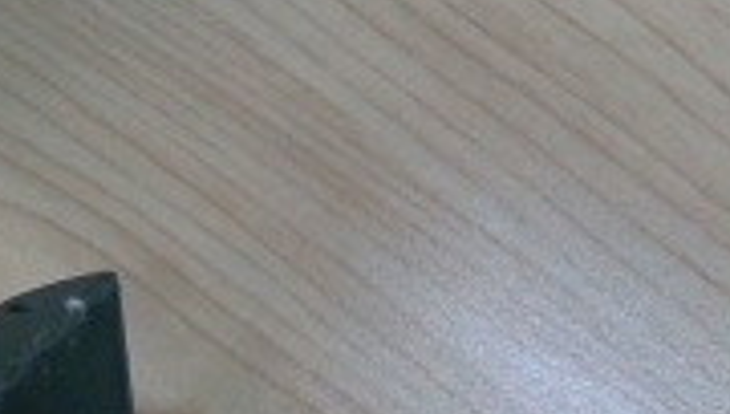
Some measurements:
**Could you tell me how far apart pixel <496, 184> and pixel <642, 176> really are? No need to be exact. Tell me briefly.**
roughly 2 cm

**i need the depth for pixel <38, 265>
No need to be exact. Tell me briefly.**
That's 12 cm.

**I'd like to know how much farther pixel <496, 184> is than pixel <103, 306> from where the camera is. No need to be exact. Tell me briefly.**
Pixel <496, 184> sits 4 cm further back.

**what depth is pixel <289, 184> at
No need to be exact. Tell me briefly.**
Its depth is about 12 cm.

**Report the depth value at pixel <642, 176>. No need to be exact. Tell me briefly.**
Looks like 12 cm.

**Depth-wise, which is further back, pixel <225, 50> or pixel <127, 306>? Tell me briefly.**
Farther: pixel <225, 50>

